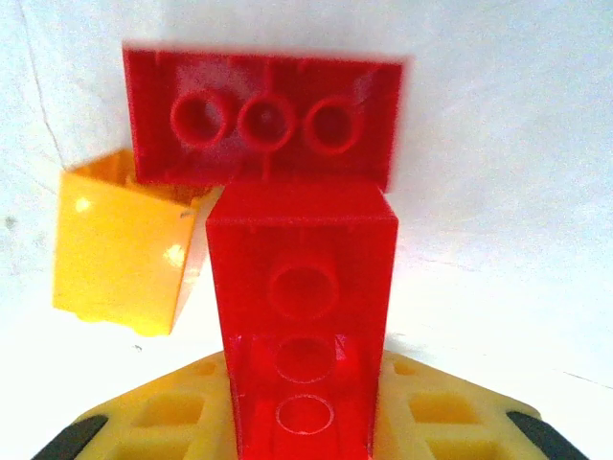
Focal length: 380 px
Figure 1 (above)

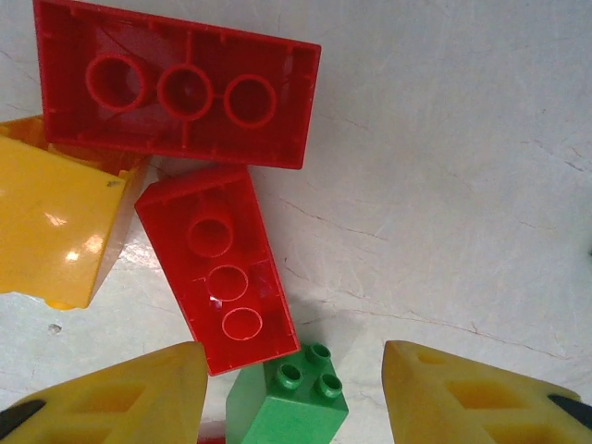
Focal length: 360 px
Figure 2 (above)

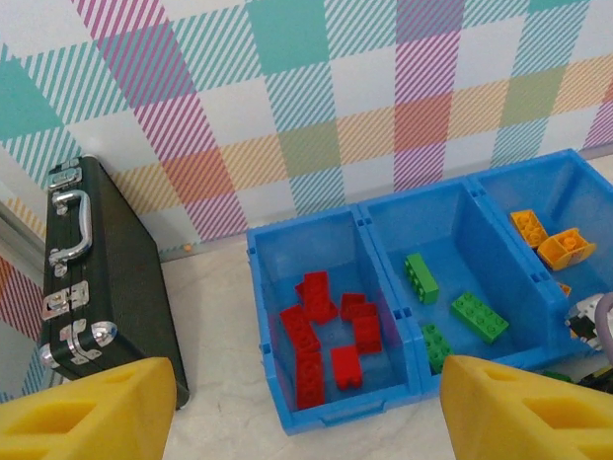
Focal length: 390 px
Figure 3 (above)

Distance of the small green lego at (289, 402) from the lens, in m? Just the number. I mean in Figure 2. 0.119
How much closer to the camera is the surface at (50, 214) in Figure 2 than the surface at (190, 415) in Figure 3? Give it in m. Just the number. 0.395
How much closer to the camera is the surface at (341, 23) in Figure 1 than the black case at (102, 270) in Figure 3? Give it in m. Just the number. 0.273
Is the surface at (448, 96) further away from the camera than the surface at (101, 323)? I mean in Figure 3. Yep
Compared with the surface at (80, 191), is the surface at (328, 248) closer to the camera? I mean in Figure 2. Nope
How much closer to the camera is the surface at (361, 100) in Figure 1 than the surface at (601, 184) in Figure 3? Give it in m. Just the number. 0.391
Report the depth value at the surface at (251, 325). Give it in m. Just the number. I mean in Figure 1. 0.075
